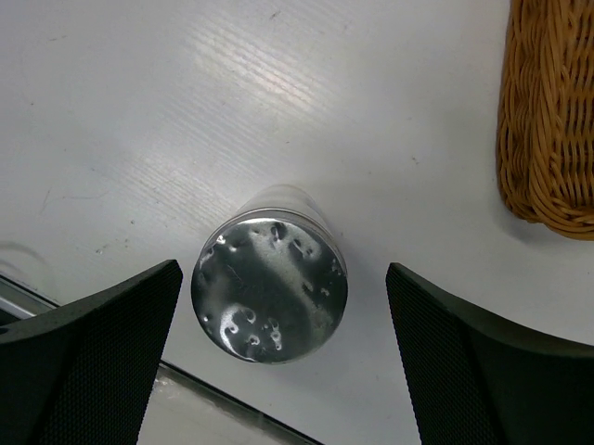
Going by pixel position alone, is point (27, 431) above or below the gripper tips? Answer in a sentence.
In the image, point (27, 431) is below the gripper tips.
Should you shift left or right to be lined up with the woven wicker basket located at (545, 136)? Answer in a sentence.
In this image, the woven wicker basket sits on the gripper's right.
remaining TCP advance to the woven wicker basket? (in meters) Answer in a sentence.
Measured along the approach axis, the fingertips are short of the woven wicker basket by 0.091 metres.
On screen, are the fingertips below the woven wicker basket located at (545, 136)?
Yes.
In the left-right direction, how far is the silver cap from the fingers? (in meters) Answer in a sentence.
The left/right gap between the gripper fingers and the silver cap measures 0.003 metres to the left.
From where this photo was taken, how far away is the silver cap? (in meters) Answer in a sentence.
The depth at the silver cap is 0.129 metres.
